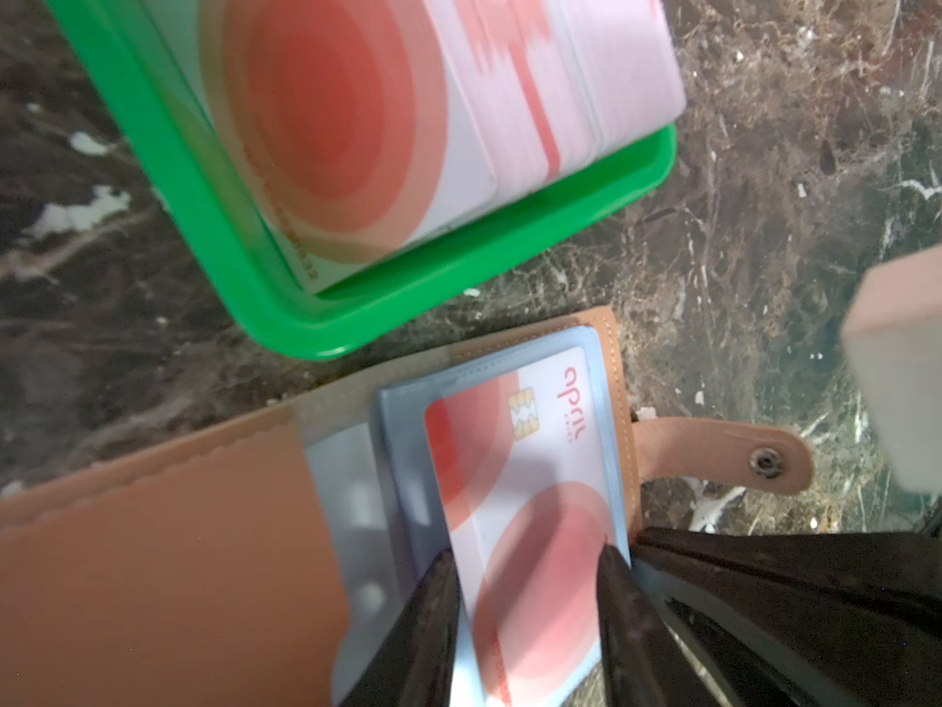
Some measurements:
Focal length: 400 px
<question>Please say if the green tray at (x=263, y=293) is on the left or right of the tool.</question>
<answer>I'm going with left.</answer>
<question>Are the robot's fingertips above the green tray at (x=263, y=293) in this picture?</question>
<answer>No.</answer>
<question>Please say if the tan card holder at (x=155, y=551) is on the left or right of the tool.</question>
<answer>I'm going with left.</answer>
